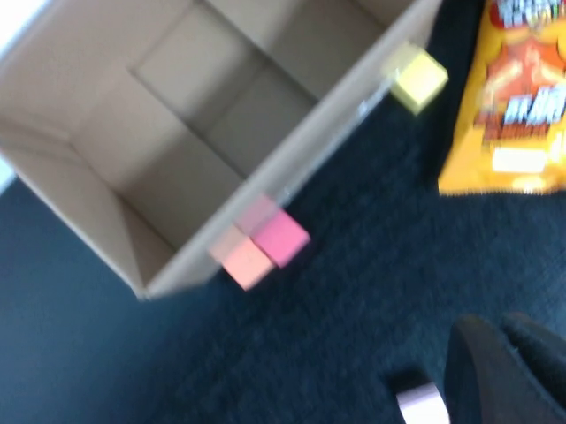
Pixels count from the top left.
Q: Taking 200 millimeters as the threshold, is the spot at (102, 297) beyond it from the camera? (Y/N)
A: Y
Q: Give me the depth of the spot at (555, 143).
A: approx. 43.2 centimeters
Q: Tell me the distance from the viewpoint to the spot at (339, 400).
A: approx. 49.0 centimeters
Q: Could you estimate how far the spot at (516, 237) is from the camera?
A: approx. 47.6 centimeters
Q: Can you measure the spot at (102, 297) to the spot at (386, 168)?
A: approx. 30.7 centimeters
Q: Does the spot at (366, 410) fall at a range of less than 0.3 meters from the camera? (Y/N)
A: N
